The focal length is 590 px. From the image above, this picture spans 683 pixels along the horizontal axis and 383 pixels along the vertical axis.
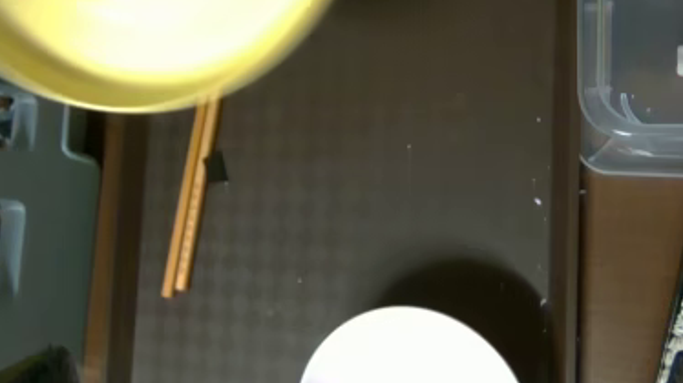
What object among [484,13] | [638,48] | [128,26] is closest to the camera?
[128,26]

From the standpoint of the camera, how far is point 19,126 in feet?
1.254

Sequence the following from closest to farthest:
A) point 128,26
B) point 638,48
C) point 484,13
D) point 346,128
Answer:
1. point 128,26
2. point 638,48
3. point 484,13
4. point 346,128

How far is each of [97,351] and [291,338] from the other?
15.4cm

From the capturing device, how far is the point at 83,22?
0.795 ft

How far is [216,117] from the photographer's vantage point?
395mm

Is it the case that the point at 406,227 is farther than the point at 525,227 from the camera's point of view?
Yes

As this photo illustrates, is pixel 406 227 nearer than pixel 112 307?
Yes

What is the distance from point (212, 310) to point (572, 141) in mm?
243

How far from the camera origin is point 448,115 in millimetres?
337

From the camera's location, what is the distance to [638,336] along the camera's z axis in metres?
0.291

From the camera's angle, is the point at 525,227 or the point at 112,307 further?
the point at 112,307

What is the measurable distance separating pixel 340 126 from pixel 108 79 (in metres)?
0.154

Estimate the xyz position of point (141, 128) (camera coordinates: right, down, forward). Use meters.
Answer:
(-0.140, -0.044, 0.422)

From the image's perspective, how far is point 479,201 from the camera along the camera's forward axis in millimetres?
327

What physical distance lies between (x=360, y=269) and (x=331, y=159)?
0.069 meters

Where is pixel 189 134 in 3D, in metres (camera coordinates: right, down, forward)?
(-0.103, -0.039, 0.407)

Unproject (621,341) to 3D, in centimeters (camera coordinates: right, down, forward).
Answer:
(14.2, 7.6, 29.4)

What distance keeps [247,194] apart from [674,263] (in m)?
0.248

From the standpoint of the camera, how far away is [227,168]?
0.393 m

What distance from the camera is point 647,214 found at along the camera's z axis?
0.965ft

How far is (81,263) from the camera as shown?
0.425 meters

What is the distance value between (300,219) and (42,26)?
17.9 centimetres
